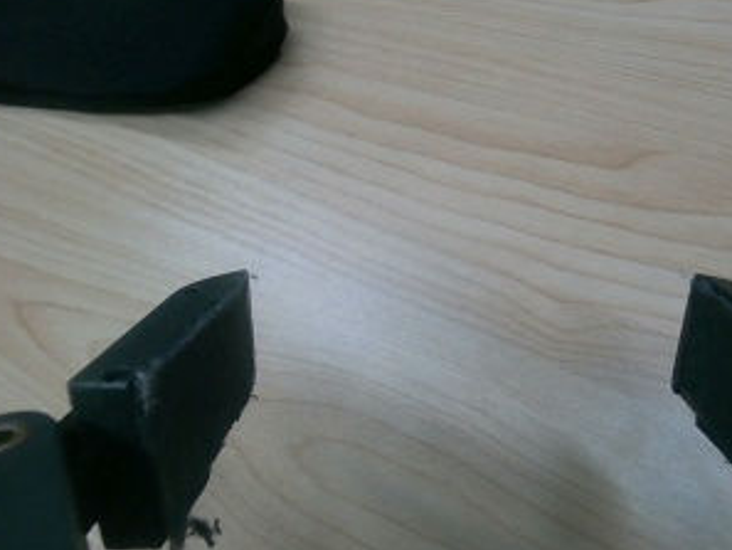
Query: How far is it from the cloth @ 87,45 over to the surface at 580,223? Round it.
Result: roughly 20 centimeters
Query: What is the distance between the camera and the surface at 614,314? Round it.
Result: roughly 14 centimeters
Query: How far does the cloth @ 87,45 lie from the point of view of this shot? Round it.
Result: roughly 22 centimeters
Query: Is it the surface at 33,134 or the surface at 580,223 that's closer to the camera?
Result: the surface at 580,223
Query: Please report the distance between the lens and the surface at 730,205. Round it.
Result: roughly 15 centimeters
